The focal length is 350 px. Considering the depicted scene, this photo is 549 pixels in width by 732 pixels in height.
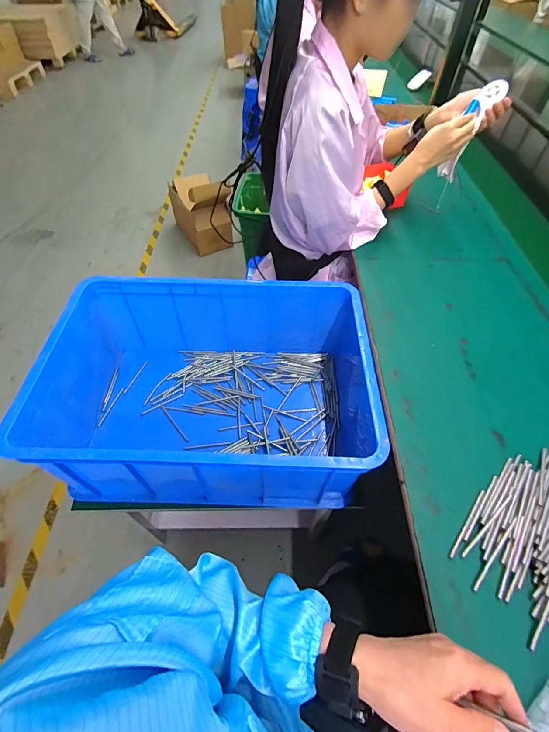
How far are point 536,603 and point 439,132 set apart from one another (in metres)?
0.828

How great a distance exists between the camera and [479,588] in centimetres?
42.8

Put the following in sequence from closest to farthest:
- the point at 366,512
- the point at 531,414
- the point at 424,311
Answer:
the point at 531,414 < the point at 424,311 < the point at 366,512

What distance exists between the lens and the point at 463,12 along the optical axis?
3.187ft

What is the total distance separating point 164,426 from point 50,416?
233 mm

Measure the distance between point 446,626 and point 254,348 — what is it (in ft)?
2.218

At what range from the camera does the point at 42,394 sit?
621 mm

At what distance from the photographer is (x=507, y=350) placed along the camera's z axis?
64.4 centimetres

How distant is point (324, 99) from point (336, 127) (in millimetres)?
48

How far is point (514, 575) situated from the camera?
43.3 centimetres

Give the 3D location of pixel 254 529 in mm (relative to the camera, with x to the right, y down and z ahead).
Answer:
(-65, 522, 1150)

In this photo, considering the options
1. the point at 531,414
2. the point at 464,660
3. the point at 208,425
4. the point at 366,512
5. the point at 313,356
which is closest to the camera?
the point at 464,660

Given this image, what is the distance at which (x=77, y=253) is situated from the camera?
2072 millimetres

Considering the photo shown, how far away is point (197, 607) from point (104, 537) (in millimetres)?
1053

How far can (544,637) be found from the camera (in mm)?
402

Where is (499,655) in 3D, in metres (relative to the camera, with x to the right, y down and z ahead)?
(0.244, 0.312, 0.394)

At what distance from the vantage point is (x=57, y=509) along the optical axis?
1.208m

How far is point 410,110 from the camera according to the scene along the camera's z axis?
1166mm

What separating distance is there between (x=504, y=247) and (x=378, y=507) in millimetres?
786

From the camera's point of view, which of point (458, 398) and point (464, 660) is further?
point (458, 398)

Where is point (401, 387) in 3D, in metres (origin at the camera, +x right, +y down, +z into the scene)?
(0.217, 0.035, 0.602)

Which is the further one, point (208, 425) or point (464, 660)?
point (208, 425)
